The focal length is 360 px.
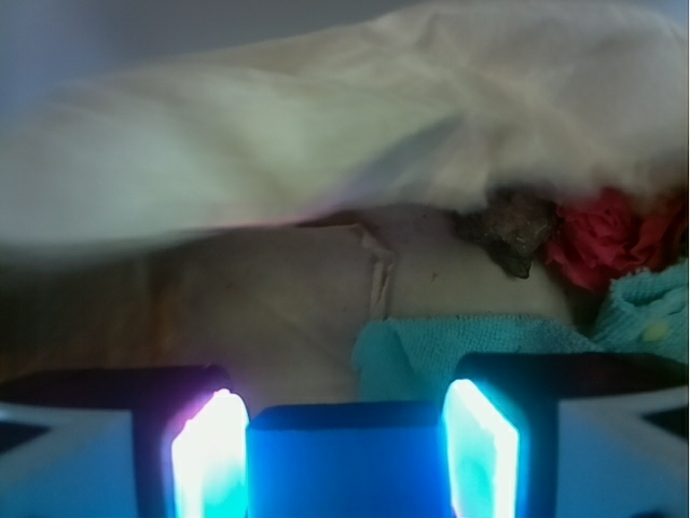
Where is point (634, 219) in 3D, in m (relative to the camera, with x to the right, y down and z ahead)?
(0.154, -0.022, 0.166)

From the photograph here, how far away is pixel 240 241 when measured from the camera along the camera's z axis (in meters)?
0.20

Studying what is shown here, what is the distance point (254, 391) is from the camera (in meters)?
0.19

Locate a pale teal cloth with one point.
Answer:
(486, 339)

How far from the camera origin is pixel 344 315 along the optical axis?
0.19 meters

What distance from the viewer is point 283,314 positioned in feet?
0.63

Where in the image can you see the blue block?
(345, 463)

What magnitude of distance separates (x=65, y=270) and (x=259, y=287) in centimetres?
12.6

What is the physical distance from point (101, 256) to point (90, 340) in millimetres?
51

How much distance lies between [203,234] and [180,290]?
35mm

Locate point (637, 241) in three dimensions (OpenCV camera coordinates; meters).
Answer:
(0.155, -0.011, 0.165)

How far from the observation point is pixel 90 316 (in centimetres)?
20.7

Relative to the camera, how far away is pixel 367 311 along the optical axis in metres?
0.19

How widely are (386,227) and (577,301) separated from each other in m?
0.11

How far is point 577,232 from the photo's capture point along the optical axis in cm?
17.2

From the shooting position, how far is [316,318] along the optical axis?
0.19 meters
